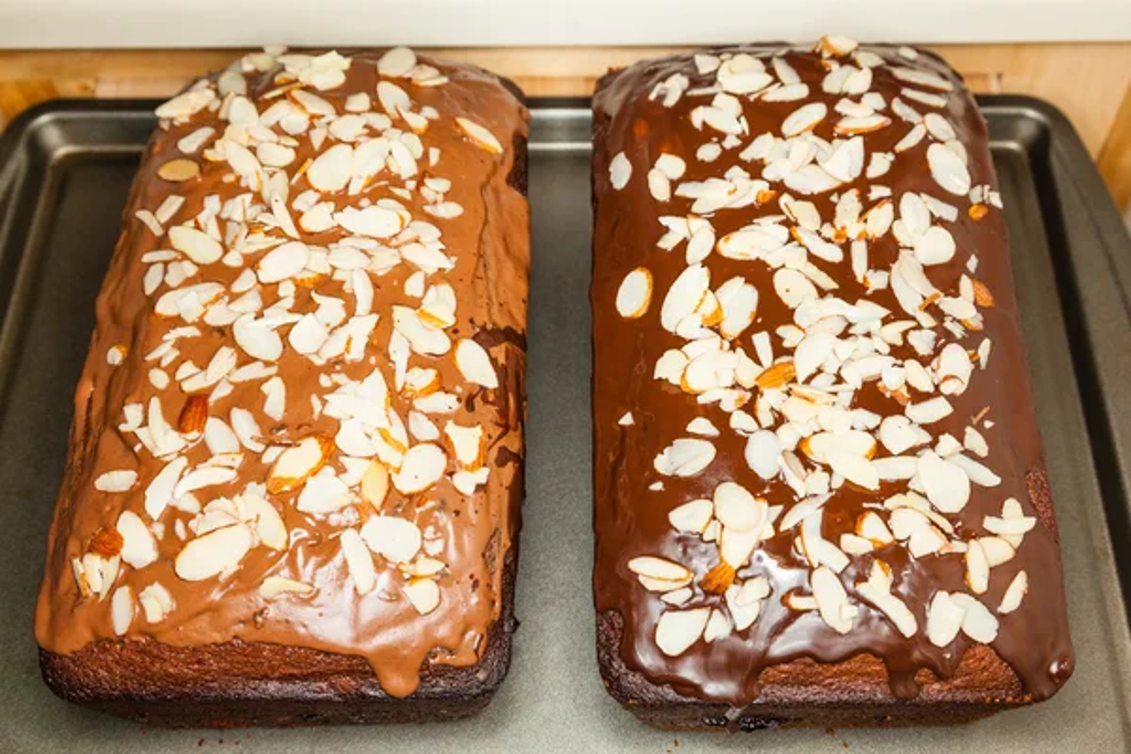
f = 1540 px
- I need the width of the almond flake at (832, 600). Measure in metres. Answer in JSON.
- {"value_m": 0.008}
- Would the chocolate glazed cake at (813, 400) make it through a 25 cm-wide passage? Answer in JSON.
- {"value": true}
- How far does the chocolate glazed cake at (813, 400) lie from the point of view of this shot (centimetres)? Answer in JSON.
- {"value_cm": 40.8}
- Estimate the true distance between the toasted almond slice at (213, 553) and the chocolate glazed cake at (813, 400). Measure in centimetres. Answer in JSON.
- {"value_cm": 16.0}
